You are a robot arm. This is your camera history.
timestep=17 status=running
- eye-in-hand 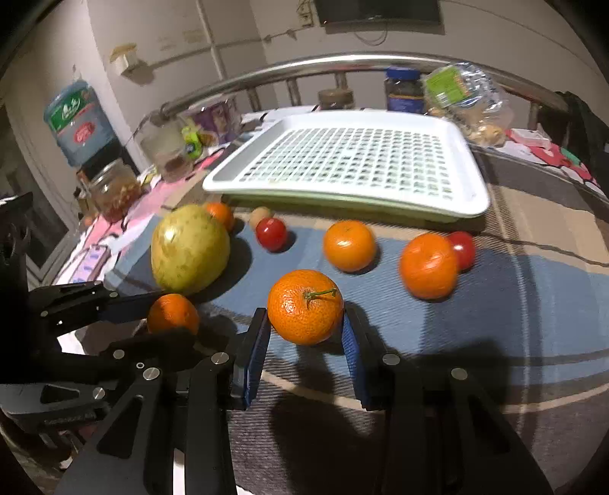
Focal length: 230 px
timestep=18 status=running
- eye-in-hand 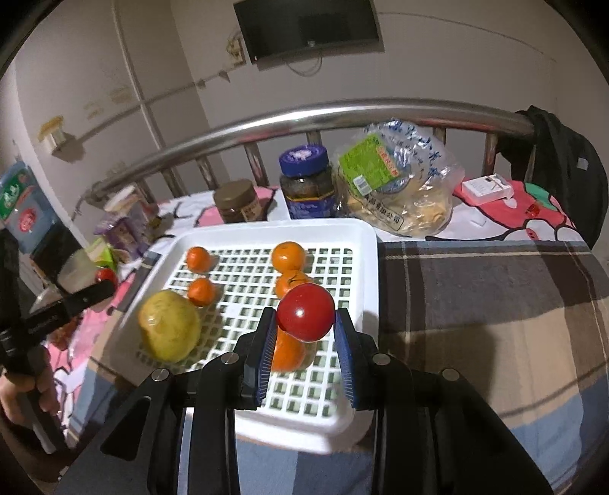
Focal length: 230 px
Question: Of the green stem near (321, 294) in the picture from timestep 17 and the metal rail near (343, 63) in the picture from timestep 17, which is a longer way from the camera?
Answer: The metal rail

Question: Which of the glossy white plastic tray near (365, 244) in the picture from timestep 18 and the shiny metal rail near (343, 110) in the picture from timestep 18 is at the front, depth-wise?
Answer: The glossy white plastic tray

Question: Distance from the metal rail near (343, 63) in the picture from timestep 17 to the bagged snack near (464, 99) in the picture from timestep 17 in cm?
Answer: About 32.6cm

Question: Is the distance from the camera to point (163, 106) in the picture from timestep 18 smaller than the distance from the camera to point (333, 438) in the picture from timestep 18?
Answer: No

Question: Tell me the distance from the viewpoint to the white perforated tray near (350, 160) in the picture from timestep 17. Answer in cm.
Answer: About 27.7cm

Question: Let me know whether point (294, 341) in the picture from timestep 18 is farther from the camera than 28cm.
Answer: No

